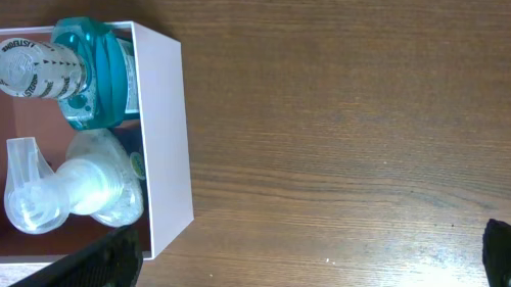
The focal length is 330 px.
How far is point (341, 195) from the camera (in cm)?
35.1
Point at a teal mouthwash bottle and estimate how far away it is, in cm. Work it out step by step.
Pixel: (76, 70)
Opposite edges: (59, 20), (67, 120)
Size in pixels = √((67 − 59)² + (120 − 20)²) = 100 px
Physical size ≈ 6.6 cm
Distance = focal length × physical size / size in pixels = 330 × 6.6 / 100 = 21.8 cm
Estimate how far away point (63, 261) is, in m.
0.070
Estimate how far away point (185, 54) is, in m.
0.346
